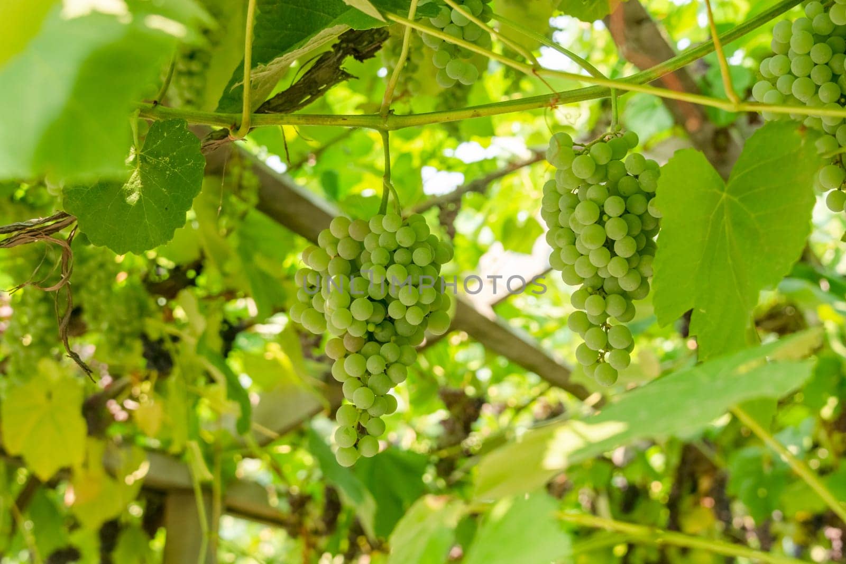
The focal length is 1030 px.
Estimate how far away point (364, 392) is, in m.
0.69
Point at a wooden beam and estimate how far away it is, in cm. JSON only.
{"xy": [321, 214], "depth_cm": 136.9}
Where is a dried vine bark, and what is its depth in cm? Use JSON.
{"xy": [315, 78], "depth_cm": 83.6}
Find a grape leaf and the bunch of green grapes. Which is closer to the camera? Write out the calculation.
Grape leaf: at (648, 414), depth ≈ 53.1 cm
Bunch of green grapes: at (603, 240), depth ≈ 68.9 cm
Depths: 53.1 < 68.9
Closer: grape leaf
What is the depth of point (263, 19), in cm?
80.5
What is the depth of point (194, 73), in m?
1.11
